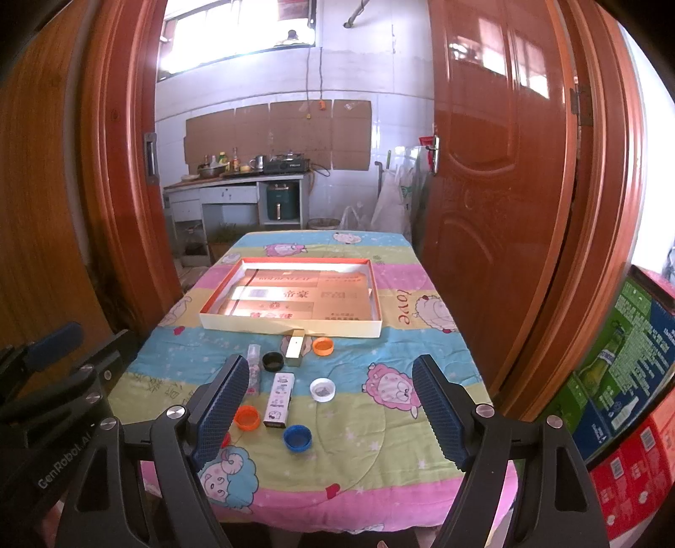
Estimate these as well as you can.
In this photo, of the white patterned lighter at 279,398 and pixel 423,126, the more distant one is pixel 423,126.
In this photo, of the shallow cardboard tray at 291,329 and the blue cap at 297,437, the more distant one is the shallow cardboard tray.
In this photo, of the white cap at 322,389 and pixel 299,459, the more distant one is the white cap at 322,389.
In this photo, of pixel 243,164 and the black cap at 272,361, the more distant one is pixel 243,164.
